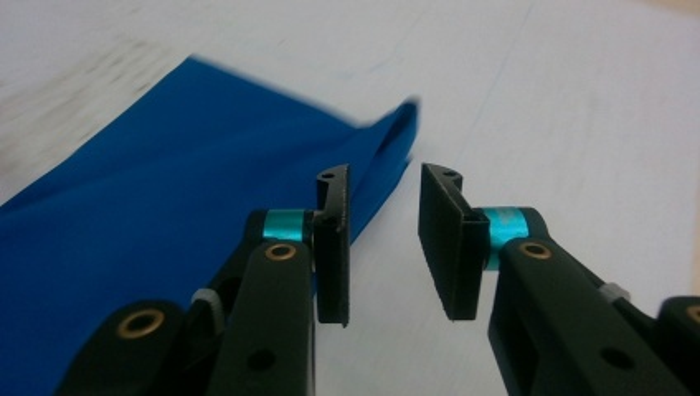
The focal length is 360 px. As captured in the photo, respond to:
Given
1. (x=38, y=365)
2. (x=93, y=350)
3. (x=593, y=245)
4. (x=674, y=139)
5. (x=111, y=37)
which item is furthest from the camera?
(x=111, y=37)

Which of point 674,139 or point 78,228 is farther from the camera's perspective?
point 674,139

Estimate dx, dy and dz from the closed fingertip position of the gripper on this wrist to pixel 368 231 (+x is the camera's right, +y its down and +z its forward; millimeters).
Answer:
(1, 11, 67)

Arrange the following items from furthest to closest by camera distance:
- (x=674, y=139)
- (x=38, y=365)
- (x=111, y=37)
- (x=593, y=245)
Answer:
(x=111, y=37), (x=674, y=139), (x=593, y=245), (x=38, y=365)

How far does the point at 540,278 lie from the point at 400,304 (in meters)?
0.10

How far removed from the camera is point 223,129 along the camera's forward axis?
0.21 m

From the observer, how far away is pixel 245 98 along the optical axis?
0.728ft

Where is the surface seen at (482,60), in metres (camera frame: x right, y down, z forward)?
(0.092, -0.095, 0.246)

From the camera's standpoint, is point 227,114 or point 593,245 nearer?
point 593,245

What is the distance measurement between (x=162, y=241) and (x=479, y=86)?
0.21 meters

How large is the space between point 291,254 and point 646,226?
7.69 inches

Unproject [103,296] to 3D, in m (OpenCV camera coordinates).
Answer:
(-0.109, 0.044, 0.158)

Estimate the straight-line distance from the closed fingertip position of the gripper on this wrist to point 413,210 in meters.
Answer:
0.08

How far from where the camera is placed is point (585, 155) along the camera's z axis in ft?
0.67

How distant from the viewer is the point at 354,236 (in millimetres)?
176

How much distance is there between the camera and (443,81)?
9.26 inches

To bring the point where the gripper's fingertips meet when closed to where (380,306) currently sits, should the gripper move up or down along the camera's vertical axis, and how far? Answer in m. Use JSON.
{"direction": "down", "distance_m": 0.042}

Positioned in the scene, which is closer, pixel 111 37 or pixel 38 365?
pixel 38 365

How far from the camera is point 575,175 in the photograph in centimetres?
19.7

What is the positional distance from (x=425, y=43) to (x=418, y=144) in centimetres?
9.3

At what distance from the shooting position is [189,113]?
214 millimetres

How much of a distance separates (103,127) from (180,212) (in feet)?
0.28

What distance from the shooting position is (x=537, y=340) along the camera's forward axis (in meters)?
0.06

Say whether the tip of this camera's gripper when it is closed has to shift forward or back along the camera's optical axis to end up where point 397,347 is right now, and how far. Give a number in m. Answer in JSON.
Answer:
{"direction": "forward", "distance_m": 0.039}

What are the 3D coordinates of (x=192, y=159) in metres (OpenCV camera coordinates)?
(-0.086, -0.021, 0.196)

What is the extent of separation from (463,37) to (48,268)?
285 millimetres

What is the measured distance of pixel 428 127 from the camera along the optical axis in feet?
0.70
